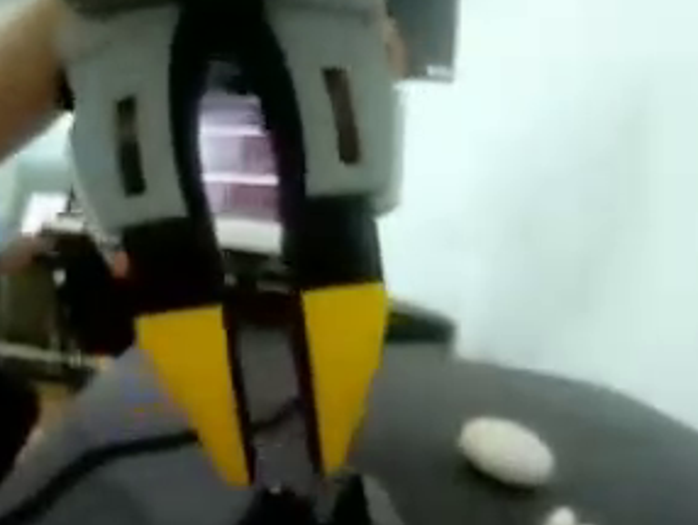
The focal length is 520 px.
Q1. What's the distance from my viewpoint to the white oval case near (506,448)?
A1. Approx. 26.8 centimetres

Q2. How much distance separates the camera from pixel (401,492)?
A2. Approx. 23.5 centimetres

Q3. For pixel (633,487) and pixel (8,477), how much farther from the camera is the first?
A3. Approx. 13.4 centimetres

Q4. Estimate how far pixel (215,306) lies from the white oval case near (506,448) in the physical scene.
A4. Approx. 21.4 centimetres

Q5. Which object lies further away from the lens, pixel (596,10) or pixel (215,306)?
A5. Pixel (596,10)

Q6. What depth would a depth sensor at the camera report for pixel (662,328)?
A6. Approx. 69.8 centimetres

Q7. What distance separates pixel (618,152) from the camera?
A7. Approx. 85.5 centimetres

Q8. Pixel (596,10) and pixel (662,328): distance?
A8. Approx. 66.4 centimetres

